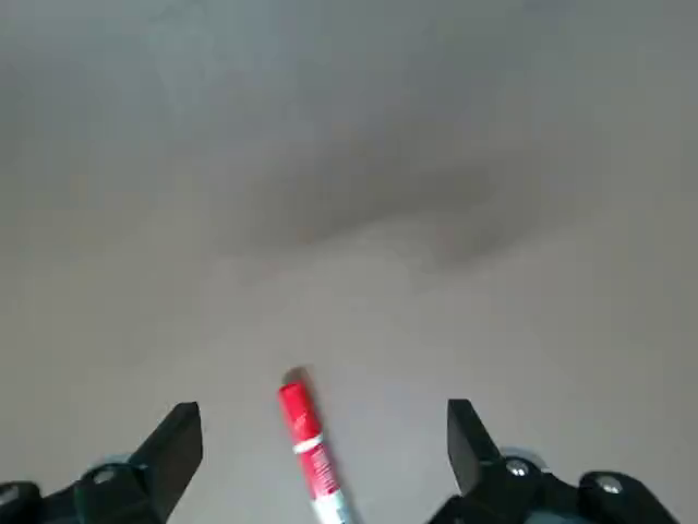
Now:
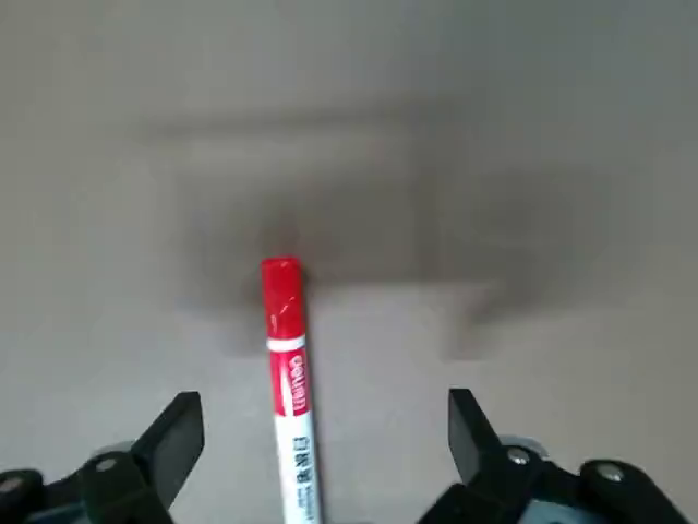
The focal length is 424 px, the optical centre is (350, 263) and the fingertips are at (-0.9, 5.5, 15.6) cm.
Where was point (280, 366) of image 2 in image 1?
[307, 463]
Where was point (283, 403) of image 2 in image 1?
[315, 490]
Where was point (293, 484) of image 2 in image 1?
out of view
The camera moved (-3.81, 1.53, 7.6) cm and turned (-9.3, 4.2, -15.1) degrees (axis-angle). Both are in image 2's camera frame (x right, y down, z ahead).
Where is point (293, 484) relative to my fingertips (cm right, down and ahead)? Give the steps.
In image 1: out of view, so can't triangulate
Depth by eye ≈ 17.5 cm
Right of the camera = (x - centre x) × depth / focal length = (293 - 350) × 17.5 / 424 = -2.4 cm
Down from the camera = (y - centre y) × depth / focal length = (484 - 263) × 17.5 / 424 = 9.1 cm
Offset = (right, down, depth) - fingertips = (-2.4, 9.1, 17.5) - (-0.9, 5.5, 15.6) = (-1.5, 3.6, 1.9) cm
Between the fingers? no
